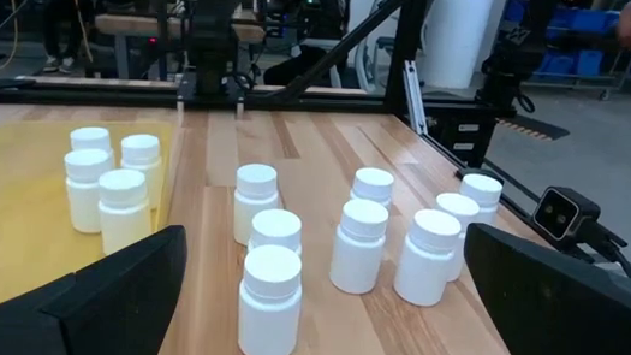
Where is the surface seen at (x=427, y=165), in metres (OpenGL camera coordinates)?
(0.164, 0.018, -0.584)

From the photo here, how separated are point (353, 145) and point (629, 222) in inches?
85.20

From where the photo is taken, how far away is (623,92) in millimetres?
4764

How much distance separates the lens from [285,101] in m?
0.749

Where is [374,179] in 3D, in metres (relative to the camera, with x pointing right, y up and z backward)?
(0.053, -0.002, -0.361)

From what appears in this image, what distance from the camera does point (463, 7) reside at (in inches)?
144.51

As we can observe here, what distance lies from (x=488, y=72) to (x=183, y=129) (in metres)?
0.613

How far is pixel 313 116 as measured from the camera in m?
0.737

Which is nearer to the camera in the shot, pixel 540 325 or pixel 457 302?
pixel 540 325

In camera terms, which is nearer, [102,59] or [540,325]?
[540,325]

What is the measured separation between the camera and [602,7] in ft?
13.325

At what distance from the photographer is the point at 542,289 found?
8.1cm

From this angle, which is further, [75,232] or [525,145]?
[525,145]

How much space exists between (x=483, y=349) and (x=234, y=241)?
225 millimetres

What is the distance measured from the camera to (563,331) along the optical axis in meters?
0.076

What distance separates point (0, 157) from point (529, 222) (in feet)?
1.954

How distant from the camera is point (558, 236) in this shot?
0.417 m
